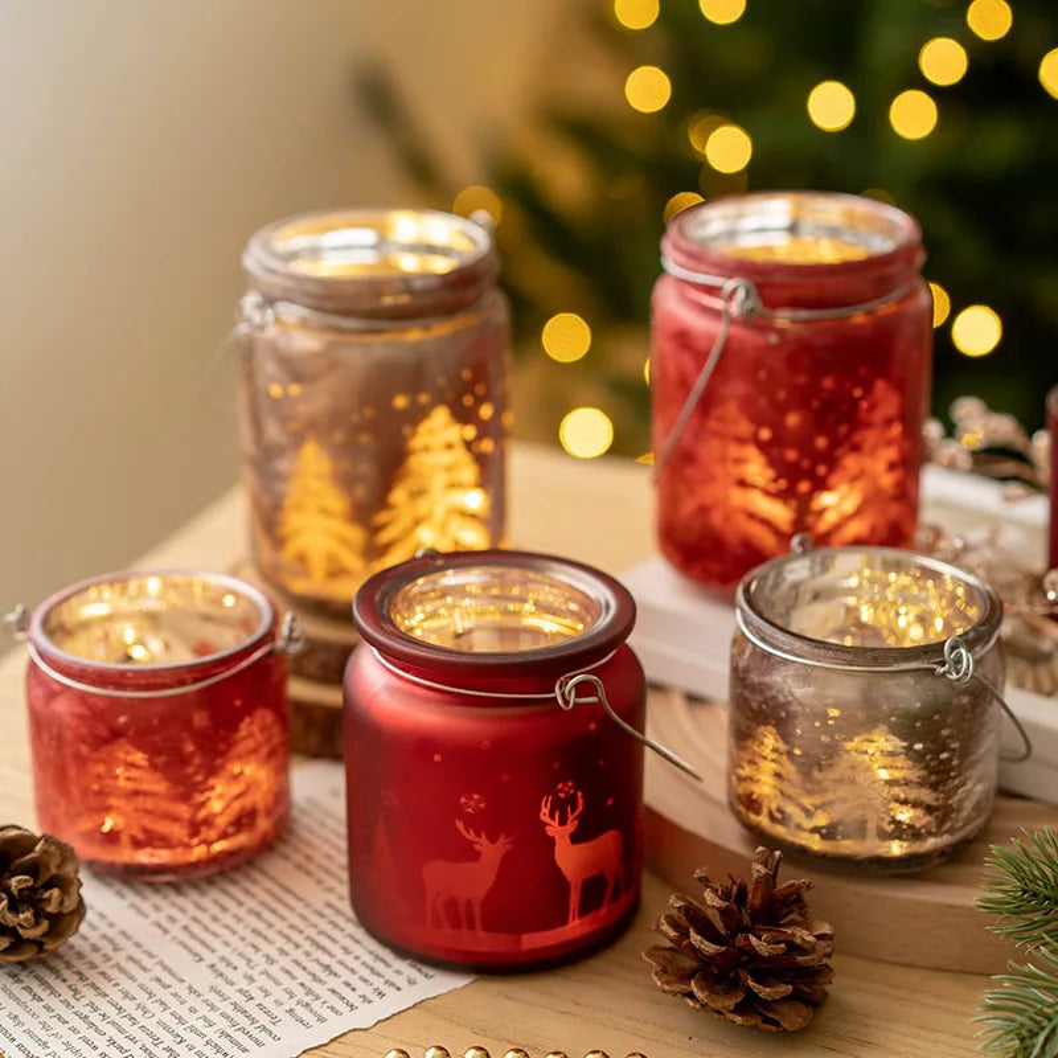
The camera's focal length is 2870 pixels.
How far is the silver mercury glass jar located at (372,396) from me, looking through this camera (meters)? approx. 0.865 meters
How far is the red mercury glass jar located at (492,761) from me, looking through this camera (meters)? approx. 0.751 meters
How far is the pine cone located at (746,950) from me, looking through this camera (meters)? approx. 0.748 meters
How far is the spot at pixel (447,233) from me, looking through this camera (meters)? approx. 0.923 meters
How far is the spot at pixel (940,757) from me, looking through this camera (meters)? approx. 0.765 meters
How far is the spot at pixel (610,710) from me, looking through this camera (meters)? approx. 0.752 meters
